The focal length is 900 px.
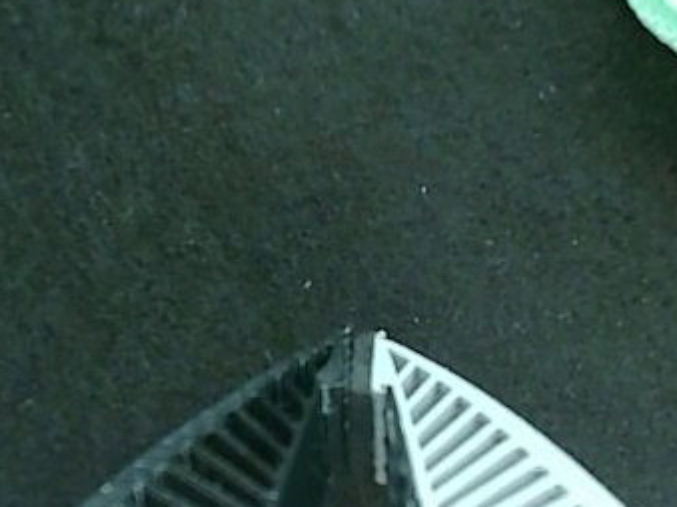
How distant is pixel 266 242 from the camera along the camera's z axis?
0.611 feet

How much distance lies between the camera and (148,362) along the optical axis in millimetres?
190

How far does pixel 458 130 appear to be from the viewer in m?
0.18

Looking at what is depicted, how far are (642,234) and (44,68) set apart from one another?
0.13m

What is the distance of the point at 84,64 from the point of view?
7.73 inches

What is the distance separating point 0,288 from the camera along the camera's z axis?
0.20 meters

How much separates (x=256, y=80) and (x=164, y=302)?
0.05m

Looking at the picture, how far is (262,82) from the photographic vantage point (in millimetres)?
188

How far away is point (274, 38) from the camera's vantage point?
18.8 cm

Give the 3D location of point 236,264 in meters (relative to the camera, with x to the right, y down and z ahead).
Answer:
(-0.021, 0.002, 0.187)

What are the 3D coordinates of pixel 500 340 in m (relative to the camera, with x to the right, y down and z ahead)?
(0.032, 0.017, 0.176)

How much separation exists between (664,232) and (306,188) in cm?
7.2

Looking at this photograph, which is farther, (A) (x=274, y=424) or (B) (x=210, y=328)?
(B) (x=210, y=328)

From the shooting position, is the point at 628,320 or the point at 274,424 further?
the point at 628,320

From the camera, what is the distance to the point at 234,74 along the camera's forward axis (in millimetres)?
189

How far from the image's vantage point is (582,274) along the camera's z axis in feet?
0.57

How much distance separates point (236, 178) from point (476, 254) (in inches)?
2.03

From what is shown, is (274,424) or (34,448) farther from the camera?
(34,448)

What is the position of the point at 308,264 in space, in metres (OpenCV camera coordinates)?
(-0.006, 0.002, 0.184)

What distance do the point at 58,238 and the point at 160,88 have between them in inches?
1.48

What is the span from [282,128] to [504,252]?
52 mm
